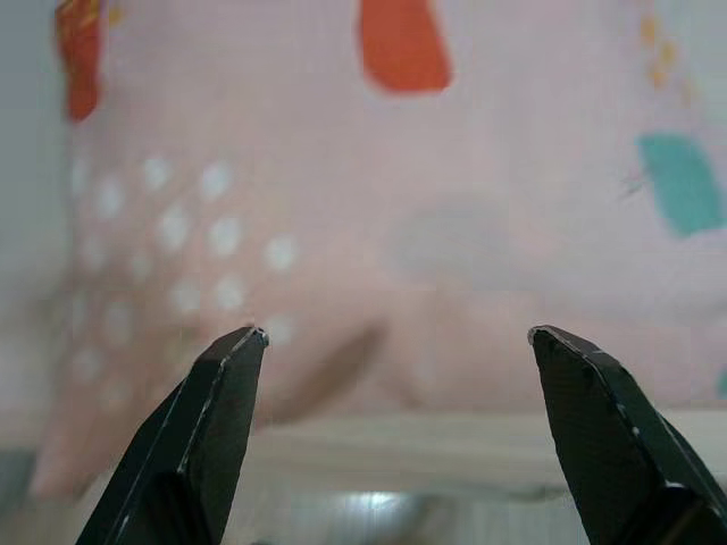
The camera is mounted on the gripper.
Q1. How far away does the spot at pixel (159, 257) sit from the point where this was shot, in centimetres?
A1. 19.8

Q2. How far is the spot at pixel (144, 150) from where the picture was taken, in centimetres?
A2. 19.4

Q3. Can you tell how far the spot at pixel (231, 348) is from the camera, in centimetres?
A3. 9.3

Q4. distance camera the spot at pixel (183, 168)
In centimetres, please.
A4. 19.4

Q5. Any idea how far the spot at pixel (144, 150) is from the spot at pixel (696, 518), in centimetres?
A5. 21.1

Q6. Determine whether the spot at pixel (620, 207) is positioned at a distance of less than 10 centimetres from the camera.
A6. no

